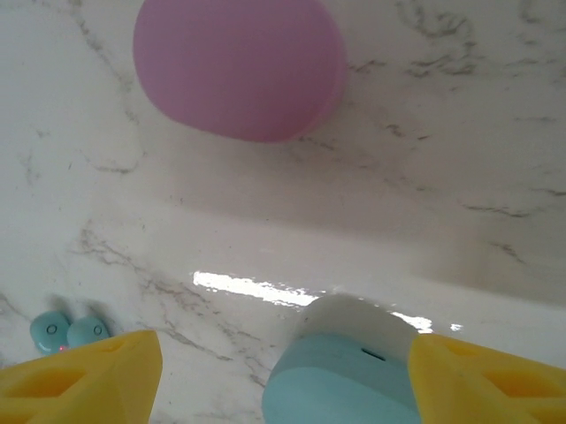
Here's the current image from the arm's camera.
1. What is the true 3D distance from the teal case at (349,375) to the earbuds at (69,329) (centimeters)?
12.6
2. What is the true 3D distance from pixel (405,64) to pixel (104,309) (centimeters)?
16.1
3. What is the true 3D distance from pixel (298,268) to pixel (220,380) (centimeters)?
6.8
4. What is the true 3D distance from pixel (432,82) to pixel (157,67) (centimeters)?
7.6
5. is the teal case at (349,375) nearer to camera compared to the earbuds at (69,329)
Yes or no?
Yes.
6. Depth estimate for pixel (104,309), please. Use centimeters.
16.1
